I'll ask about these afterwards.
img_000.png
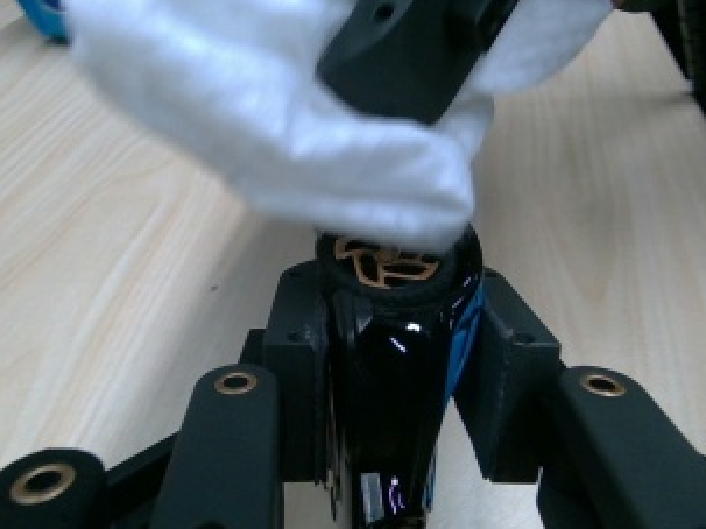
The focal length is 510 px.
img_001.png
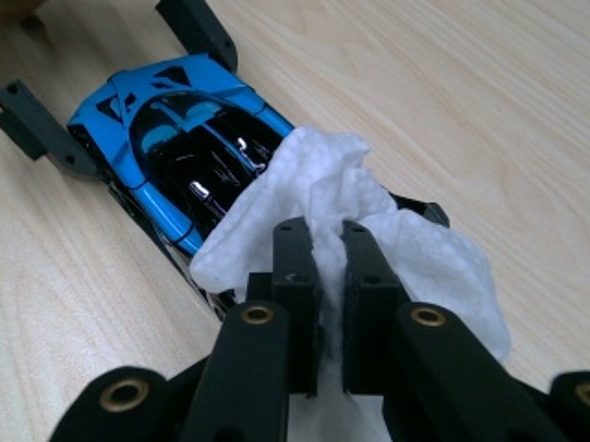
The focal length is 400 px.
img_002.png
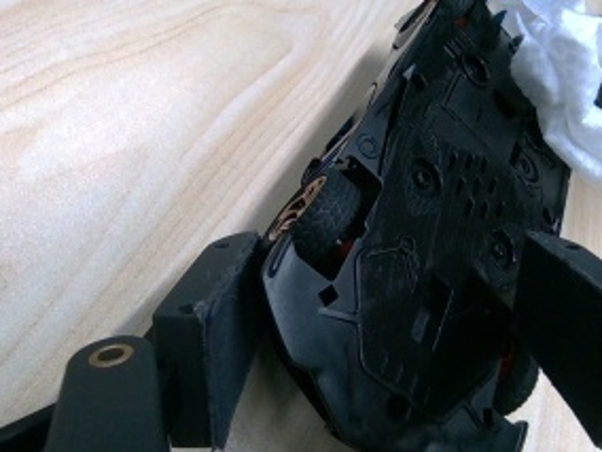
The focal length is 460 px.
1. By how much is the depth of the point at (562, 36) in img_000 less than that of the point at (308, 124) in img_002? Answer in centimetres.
6.9 centimetres
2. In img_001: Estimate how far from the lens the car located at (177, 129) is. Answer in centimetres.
14.0 centimetres
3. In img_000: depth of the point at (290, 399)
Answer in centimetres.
7.1 centimetres
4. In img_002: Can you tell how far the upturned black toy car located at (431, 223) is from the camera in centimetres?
9.0 centimetres
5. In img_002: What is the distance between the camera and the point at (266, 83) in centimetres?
15.3 centimetres
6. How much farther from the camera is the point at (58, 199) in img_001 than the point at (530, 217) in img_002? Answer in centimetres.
4.9 centimetres
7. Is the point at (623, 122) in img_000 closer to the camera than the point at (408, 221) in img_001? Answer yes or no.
No
